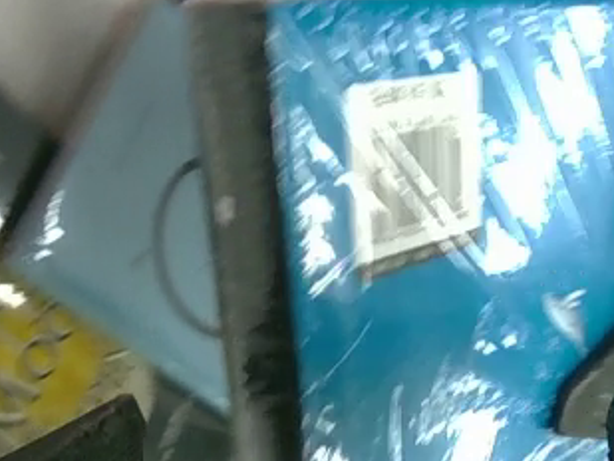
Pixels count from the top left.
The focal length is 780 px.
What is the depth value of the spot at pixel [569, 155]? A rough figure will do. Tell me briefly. Somewhere near 18 cm.
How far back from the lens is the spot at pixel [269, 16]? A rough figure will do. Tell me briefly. Looks like 13 cm.
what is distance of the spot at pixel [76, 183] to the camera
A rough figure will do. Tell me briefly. Somewhere near 32 cm.
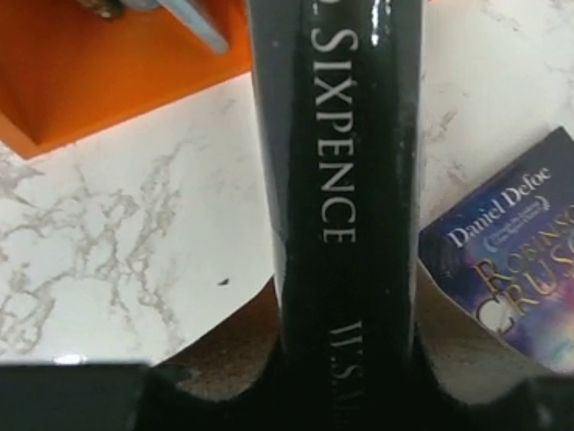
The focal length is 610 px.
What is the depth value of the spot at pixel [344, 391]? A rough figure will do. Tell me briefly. Somewhere near 9 cm.
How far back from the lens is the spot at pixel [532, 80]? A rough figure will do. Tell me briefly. Looks like 42 cm.
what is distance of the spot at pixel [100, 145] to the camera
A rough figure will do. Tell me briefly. Somewhere near 39 cm.
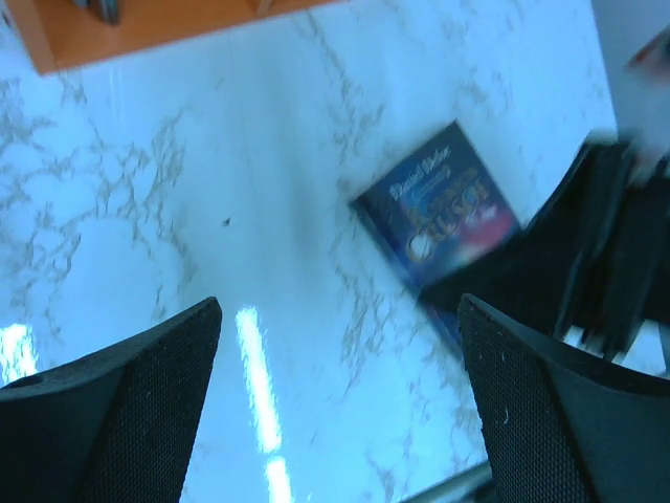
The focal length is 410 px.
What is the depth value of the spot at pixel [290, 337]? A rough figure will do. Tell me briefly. Somewhere near 33 cm.
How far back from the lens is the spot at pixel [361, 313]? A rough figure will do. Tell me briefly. Looks like 36 cm.
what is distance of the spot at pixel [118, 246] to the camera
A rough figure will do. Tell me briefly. Somewhere near 28 cm.
